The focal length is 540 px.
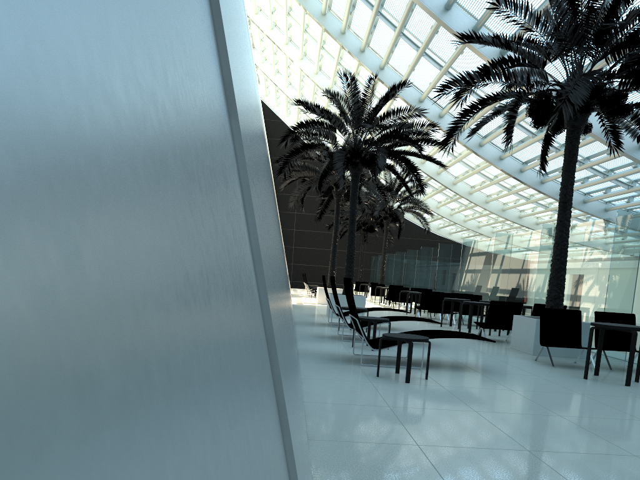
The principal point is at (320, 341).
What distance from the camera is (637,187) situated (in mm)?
18289

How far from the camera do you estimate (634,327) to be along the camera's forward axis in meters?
7.14

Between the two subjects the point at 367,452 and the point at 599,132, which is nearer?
the point at 367,452

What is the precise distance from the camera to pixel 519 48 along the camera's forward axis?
363 inches

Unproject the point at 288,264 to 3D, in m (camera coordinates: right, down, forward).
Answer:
(-2.31, -5.61, 39.85)

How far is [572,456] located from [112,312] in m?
4.24

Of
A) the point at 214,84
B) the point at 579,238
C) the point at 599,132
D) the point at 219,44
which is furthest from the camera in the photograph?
the point at 599,132

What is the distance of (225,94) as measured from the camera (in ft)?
3.87

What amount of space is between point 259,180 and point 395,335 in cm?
469

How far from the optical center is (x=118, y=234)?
255mm

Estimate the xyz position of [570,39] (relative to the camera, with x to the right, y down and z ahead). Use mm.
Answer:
(3935, -4732, 8546)

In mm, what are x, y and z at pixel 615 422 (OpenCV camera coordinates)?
(2743, 755, 5051)

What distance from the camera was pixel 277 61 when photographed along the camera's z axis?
99.8 feet

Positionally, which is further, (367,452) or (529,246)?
(529,246)

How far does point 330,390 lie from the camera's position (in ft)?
18.4

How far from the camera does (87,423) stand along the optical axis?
19cm

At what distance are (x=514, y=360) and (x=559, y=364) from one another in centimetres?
71

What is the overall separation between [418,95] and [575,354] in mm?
14611

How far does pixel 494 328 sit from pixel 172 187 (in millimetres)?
11695

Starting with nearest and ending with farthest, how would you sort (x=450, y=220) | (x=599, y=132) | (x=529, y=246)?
(x=529, y=246) → (x=599, y=132) → (x=450, y=220)

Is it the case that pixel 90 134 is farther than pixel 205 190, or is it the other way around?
pixel 205 190

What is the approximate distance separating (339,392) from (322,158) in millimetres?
17485

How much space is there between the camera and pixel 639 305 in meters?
9.54
